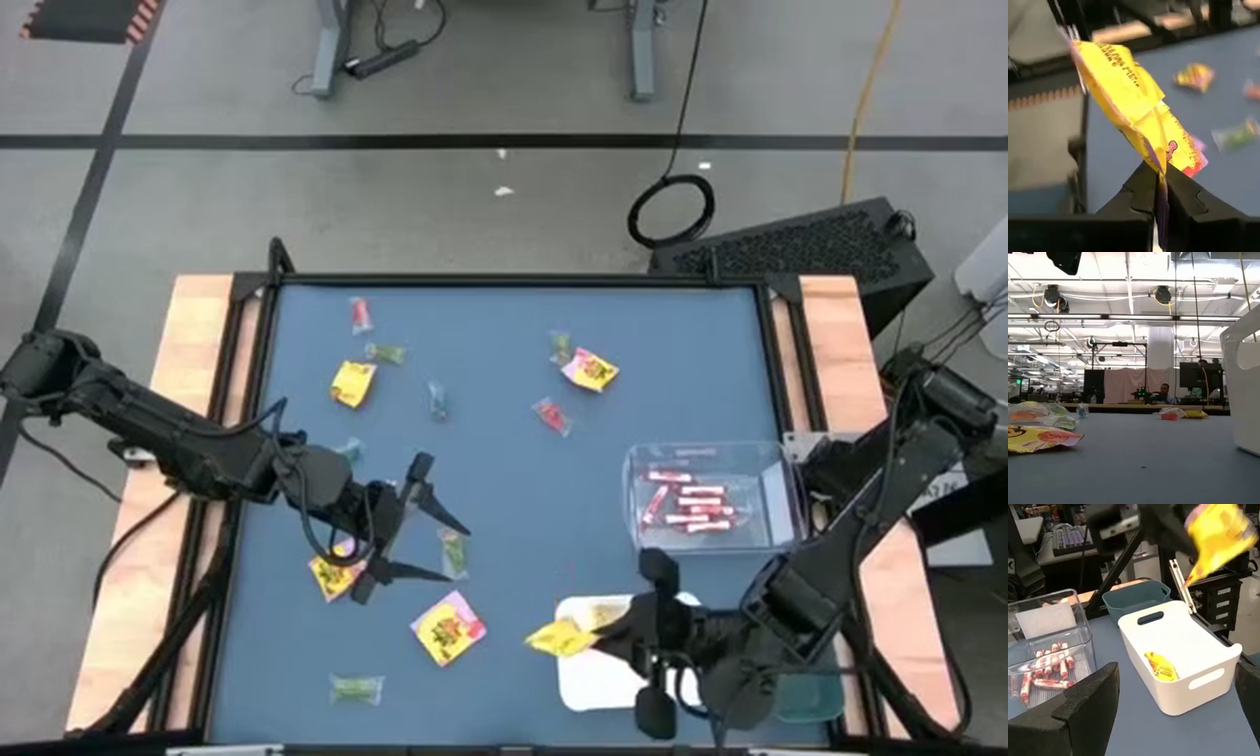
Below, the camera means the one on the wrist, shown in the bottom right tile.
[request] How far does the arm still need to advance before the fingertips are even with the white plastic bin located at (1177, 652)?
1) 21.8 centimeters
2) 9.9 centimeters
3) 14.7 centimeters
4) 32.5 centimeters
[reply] 4
